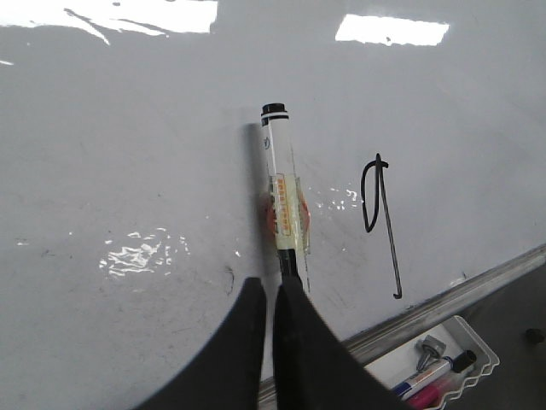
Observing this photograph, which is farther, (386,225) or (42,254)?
(386,225)

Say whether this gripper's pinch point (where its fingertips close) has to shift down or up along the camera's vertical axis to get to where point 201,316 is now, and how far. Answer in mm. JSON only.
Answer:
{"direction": "down", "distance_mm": 34}

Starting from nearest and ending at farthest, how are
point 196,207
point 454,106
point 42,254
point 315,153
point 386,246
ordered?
point 42,254, point 196,207, point 315,153, point 386,246, point 454,106

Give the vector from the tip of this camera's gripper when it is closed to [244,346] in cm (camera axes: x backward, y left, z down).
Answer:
(3.8, 0.5, -0.4)

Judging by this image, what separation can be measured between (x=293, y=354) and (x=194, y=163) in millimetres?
159

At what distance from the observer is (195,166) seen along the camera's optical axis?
224mm

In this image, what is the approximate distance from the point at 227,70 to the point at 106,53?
0.214 feet

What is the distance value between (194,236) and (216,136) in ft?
0.184

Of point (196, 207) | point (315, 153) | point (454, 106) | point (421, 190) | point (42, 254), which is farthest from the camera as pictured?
point (454, 106)

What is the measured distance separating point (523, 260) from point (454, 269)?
0.401ft

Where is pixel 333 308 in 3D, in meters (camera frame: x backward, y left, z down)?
(-0.274, -0.039, 0.079)

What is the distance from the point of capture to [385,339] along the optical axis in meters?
0.296

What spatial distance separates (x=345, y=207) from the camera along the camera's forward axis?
288mm

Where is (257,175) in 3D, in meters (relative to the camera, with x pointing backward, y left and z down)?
(-0.246, 0.010, -0.007)

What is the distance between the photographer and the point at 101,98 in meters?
0.199

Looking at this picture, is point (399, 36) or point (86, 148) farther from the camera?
point (399, 36)

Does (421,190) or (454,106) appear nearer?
(421,190)

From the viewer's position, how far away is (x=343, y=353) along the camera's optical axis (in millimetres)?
78

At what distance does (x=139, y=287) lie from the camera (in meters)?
0.203

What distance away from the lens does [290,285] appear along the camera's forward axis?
106mm

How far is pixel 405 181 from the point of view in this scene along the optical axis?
327 millimetres

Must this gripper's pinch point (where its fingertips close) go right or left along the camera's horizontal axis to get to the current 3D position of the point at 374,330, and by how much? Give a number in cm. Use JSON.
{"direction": "right", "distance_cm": 7.0}

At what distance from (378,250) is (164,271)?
0.161 m

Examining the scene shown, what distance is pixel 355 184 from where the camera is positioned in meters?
0.294

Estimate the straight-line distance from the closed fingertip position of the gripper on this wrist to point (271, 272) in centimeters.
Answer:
13.2

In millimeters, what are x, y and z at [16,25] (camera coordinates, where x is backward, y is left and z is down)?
(-180, 109, -69)

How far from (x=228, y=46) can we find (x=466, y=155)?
0.806 feet
